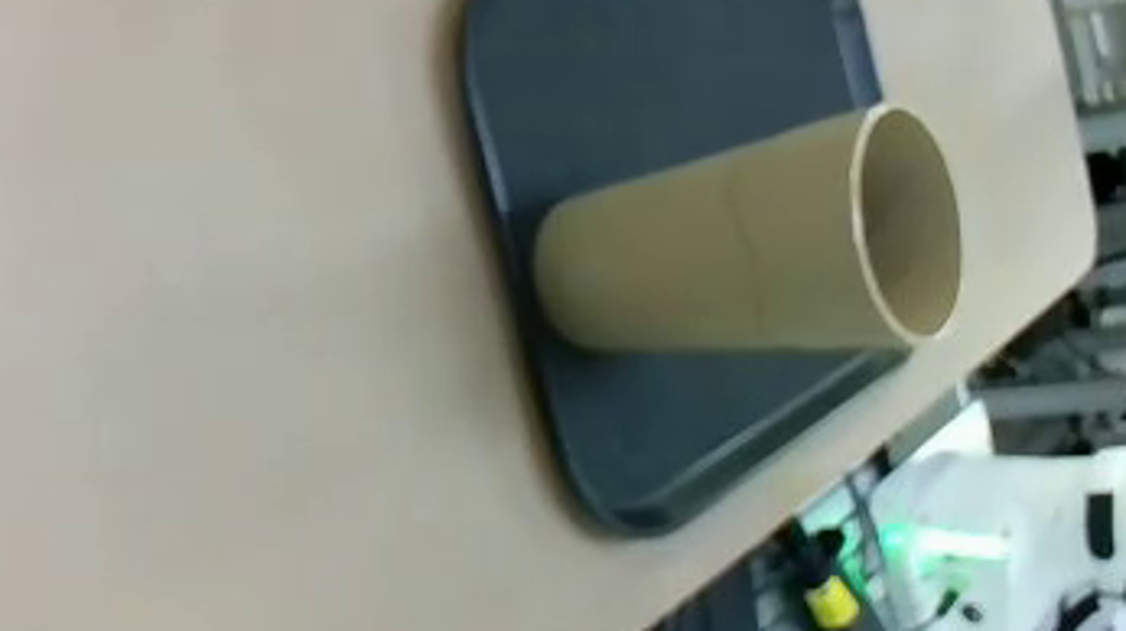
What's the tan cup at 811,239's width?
Just about 7.3 centimetres.
